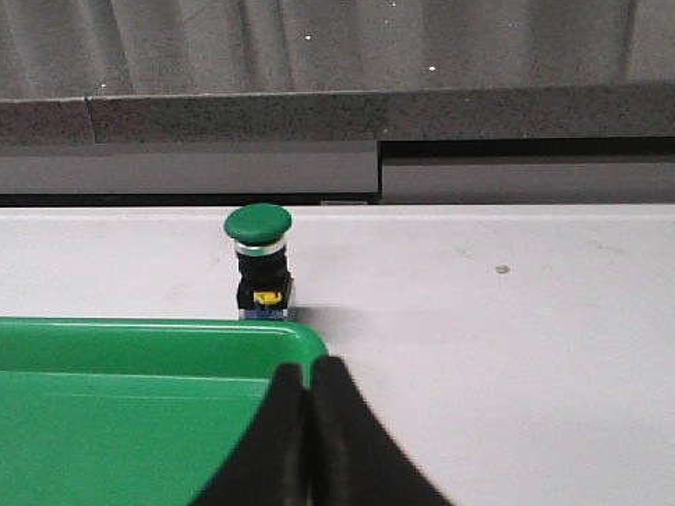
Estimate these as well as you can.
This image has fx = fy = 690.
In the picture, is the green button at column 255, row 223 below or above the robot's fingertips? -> The green button at column 255, row 223 appears above the robot's fingertips in the picture.
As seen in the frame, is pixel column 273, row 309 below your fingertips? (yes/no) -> No.
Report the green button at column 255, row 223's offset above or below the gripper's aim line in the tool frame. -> Shift 6.3 cm down.
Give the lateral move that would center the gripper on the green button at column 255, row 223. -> 3.1 cm left, more or less.
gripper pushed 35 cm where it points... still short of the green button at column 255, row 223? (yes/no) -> no
